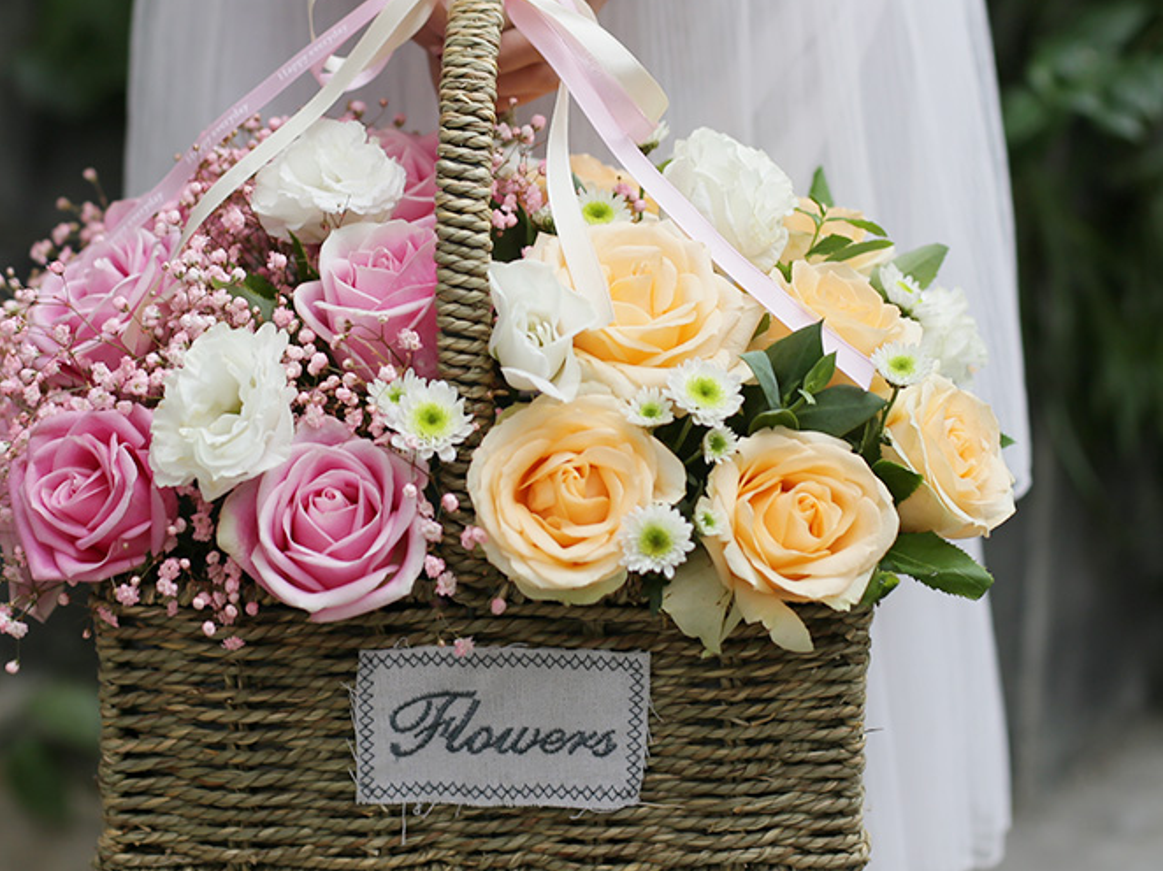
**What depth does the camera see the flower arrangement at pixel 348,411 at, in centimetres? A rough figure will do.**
73

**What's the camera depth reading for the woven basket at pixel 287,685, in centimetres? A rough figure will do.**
74

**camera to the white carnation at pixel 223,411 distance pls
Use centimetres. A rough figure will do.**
72

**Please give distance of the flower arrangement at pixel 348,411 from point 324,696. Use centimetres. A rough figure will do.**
10

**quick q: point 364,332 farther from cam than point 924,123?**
no

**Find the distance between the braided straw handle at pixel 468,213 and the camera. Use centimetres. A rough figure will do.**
72

